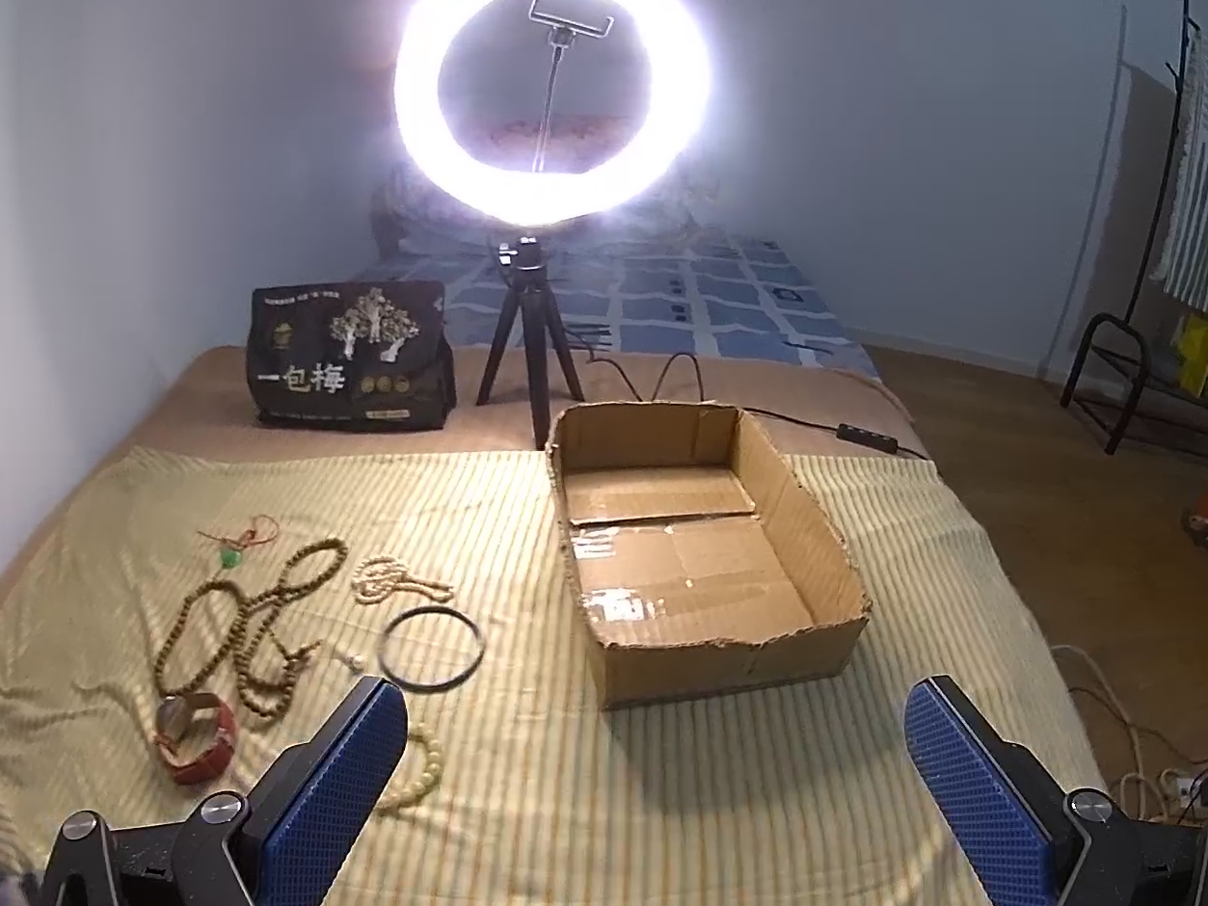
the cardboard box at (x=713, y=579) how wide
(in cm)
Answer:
Around 19.0 cm.
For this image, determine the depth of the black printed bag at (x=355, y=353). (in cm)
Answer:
Around 53.9 cm.
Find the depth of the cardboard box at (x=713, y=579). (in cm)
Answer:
Around 42.8 cm.
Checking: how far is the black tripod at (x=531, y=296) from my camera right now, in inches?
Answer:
Around 20.8 in.
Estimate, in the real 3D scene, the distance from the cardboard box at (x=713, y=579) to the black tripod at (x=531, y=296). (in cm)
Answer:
Around 31.5 cm.
